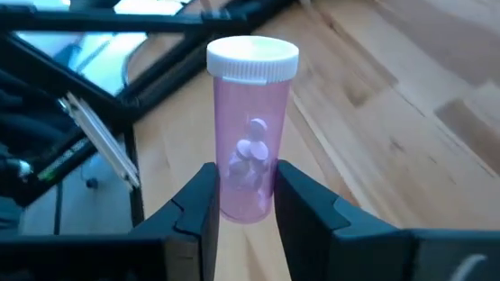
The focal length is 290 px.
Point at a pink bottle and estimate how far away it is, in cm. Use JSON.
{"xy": [251, 60], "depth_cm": 7.8}
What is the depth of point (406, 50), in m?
0.269
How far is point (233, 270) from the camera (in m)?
0.268
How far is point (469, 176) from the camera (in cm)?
20.4
